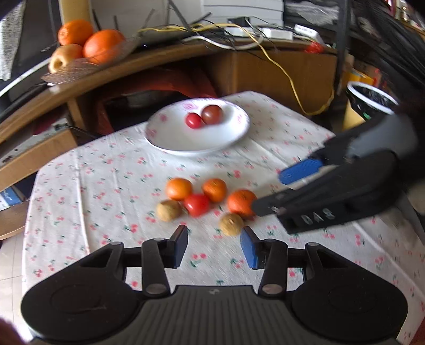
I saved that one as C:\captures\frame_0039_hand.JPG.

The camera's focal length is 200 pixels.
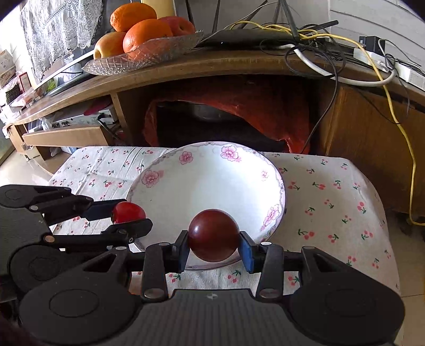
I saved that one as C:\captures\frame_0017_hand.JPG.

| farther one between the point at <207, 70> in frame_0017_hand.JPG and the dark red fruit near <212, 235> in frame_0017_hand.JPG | the point at <207, 70> in frame_0017_hand.JPG |
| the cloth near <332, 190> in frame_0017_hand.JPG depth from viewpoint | 230 mm |
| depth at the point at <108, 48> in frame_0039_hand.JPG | 275 mm |
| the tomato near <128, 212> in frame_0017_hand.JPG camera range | 179 mm |
